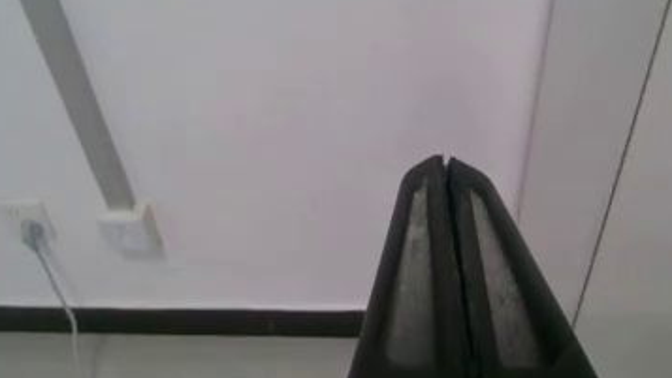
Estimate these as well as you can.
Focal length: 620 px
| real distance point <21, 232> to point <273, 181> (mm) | 342 |
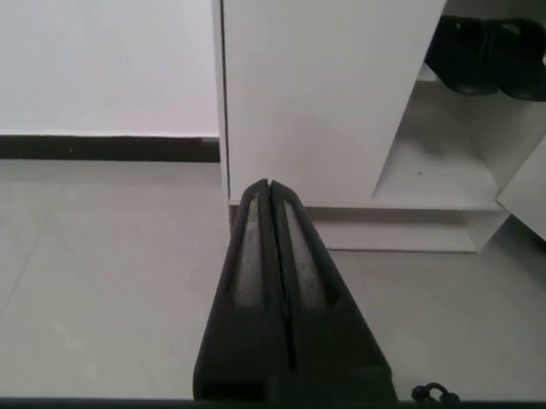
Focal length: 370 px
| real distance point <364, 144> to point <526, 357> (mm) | 411 |
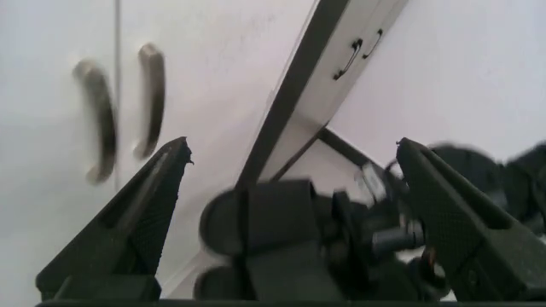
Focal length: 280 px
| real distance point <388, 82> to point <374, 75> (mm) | 60 |
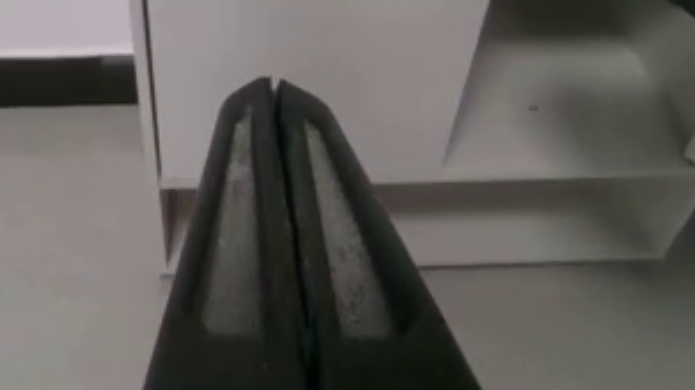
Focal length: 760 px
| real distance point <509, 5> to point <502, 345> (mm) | 307 |
